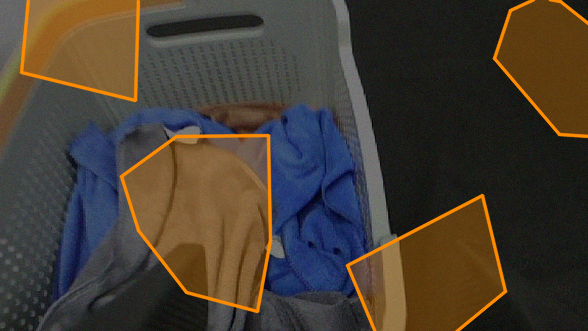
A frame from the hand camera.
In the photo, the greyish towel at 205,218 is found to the left of the gripper.
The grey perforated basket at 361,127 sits 249 mm from the gripper's fingertips.
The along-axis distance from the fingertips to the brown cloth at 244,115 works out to 425 mm.
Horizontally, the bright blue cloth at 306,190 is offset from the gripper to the left.
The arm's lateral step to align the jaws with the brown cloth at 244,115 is 83 mm to the left.
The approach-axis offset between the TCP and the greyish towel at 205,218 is 260 mm.
